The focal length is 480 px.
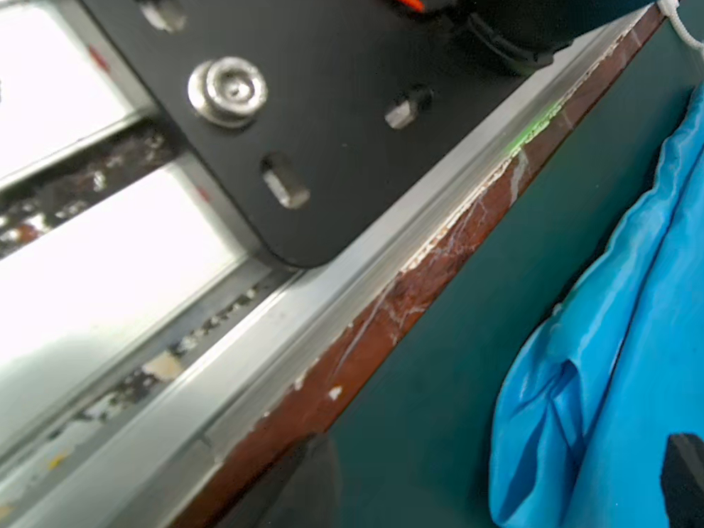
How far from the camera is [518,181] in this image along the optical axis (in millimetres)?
152

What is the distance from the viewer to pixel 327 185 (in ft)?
0.343

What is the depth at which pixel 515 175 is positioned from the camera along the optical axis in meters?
0.151

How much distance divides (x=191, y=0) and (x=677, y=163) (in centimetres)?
19.9

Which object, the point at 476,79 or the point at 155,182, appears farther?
the point at 476,79

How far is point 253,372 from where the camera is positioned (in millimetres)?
106

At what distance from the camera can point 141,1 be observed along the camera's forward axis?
0.094 m

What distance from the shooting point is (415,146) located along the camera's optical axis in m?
0.116

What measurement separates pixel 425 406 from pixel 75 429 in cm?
7.1

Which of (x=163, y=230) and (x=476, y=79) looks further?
(x=476, y=79)

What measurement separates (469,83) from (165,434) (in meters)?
0.101

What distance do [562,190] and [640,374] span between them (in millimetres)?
66

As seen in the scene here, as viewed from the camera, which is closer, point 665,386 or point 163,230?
point 163,230

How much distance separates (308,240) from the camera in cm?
10.3

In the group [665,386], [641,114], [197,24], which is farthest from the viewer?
[641,114]

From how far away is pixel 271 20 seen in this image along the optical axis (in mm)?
100

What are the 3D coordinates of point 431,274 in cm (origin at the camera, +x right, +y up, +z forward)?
(2.2, -0.3, 13.1)

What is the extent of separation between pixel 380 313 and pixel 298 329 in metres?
0.021

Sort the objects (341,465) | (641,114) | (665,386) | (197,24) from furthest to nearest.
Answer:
(641,114)
(665,386)
(341,465)
(197,24)

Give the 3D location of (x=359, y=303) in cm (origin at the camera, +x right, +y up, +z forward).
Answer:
(0.3, -0.8, 11.9)

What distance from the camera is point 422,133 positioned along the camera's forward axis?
0.384 feet

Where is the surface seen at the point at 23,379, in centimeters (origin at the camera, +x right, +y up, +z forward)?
(-4.7, -1.5, 9.1)

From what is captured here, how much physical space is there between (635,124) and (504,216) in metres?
0.109
